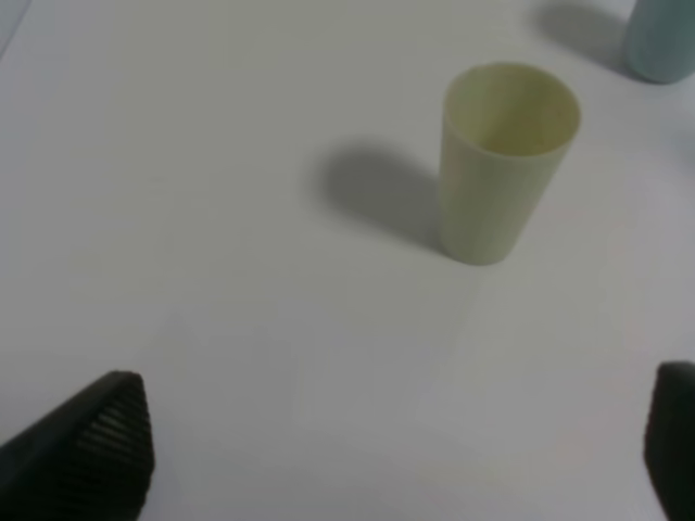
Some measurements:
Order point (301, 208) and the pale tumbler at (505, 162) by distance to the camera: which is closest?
pale tumbler at (505, 162)
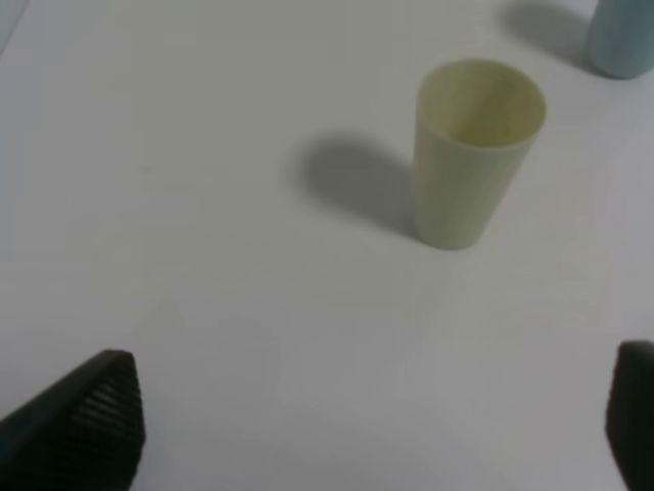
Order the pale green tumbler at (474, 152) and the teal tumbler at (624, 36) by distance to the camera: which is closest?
pale green tumbler
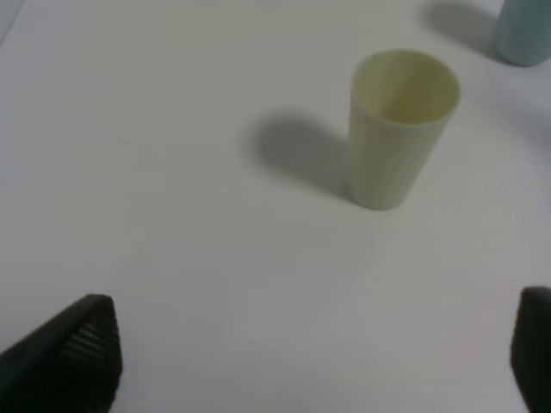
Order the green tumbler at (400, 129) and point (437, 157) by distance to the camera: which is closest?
green tumbler at (400, 129)
